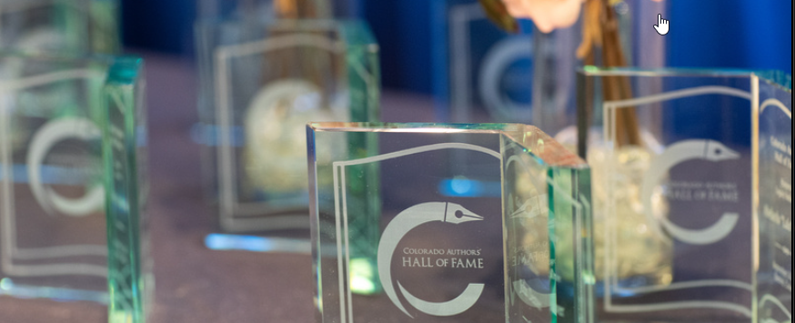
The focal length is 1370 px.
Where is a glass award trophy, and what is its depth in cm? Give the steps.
Location: (276, 113)
Endpoints: (220, 247), (313, 20)
Span in the image = √((313 − 220)² + (247 − 20)²) = 245 px
Actual span ≈ 18.5 cm
Depth = focal length × actual span / span in the image = 1370 × 18.5 / 245 = 103.4 cm
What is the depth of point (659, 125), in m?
0.861
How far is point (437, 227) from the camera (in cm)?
76.0
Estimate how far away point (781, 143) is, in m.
0.779
